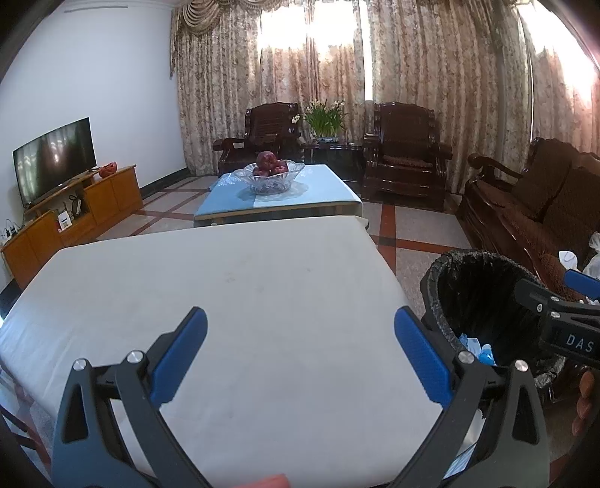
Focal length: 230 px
- camera range to point 377,214 (meters): 1.83
- more remote of point 392,297 and point 380,158: point 380,158
- sensor-to-white cloth-covered table seen at 225,285 distance (meters): 0.42
